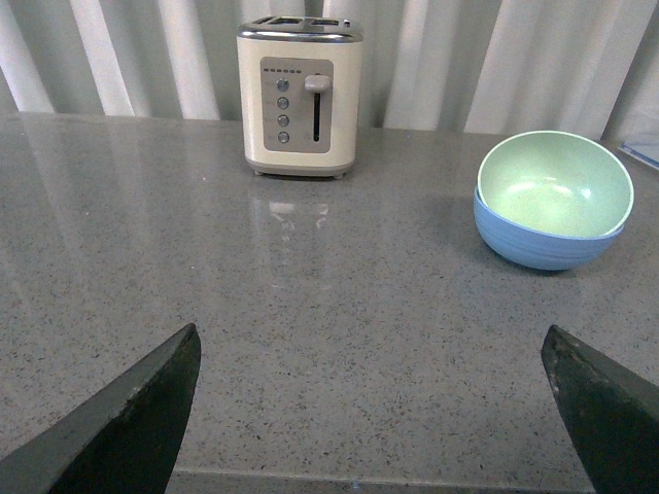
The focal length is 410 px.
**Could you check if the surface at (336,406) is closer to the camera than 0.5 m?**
Yep

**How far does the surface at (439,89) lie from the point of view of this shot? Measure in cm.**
73.6 cm

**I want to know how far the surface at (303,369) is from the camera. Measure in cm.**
27.6 cm

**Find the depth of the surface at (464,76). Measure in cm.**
74.4 cm

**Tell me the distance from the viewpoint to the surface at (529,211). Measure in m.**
0.426 m

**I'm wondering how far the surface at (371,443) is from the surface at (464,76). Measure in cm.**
70.5 cm

